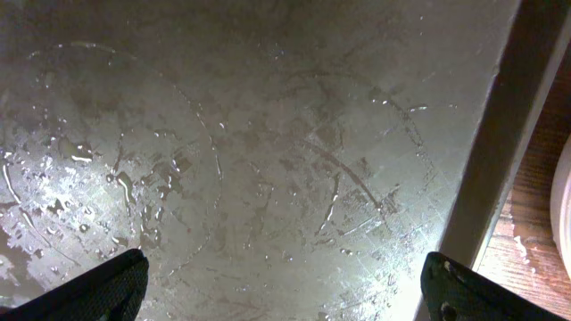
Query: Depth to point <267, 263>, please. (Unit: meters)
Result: 0.177 m
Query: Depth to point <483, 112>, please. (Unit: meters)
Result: 0.136 m
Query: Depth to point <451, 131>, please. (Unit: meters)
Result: 0.140 m
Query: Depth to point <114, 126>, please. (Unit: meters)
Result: 0.164 m
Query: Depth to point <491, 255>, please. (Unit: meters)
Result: 0.157 m
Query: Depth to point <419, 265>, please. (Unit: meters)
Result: 0.164 m
